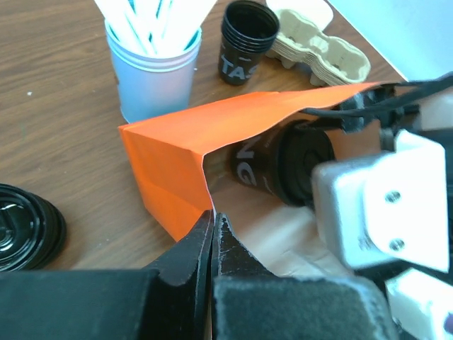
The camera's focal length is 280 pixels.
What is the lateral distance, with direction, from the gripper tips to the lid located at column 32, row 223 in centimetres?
Left 19.2cm.
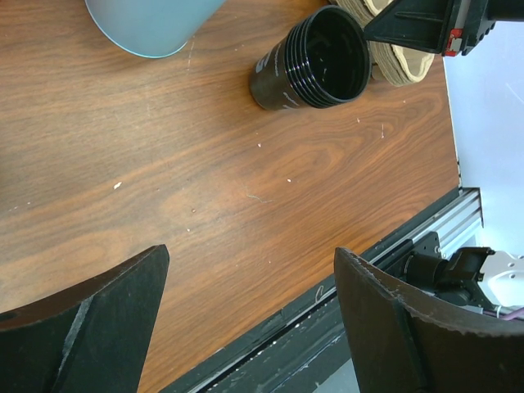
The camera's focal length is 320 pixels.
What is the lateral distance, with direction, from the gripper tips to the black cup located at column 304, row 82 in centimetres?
Right 4.5cm.
